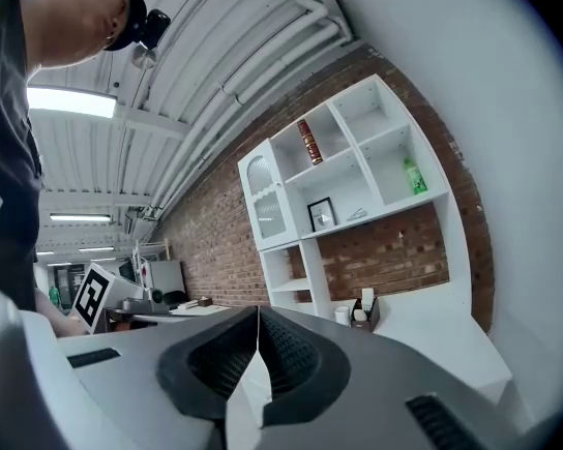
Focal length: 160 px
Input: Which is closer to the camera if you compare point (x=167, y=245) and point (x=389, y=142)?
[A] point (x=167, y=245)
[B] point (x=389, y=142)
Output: [B]
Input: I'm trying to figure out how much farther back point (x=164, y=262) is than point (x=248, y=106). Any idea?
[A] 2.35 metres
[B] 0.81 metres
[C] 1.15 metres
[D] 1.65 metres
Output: [B]
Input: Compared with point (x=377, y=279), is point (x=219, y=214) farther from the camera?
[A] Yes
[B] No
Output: [A]
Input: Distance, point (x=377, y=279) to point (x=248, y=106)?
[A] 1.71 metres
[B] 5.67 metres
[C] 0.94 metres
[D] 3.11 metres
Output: [A]
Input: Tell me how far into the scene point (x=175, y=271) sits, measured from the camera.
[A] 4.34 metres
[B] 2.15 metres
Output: [B]
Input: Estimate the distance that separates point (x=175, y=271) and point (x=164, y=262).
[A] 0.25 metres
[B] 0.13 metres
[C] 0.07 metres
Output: [A]
